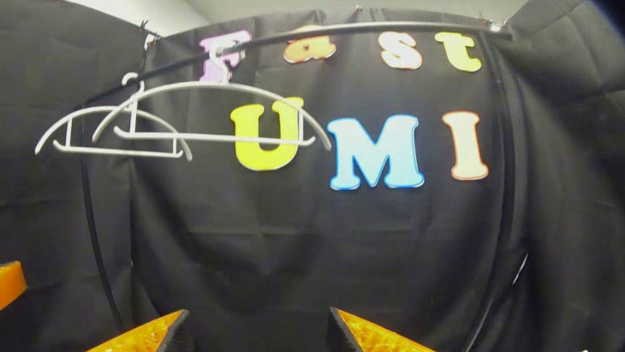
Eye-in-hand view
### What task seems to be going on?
The gripper seems to be handling white clothes hangers on a rail.

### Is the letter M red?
No, it's blue

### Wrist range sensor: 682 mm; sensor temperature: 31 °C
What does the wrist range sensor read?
The wrist range sensor reads 682 mm.

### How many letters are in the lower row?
Three letters

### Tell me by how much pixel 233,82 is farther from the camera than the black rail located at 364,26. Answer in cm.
77.0 centimeters

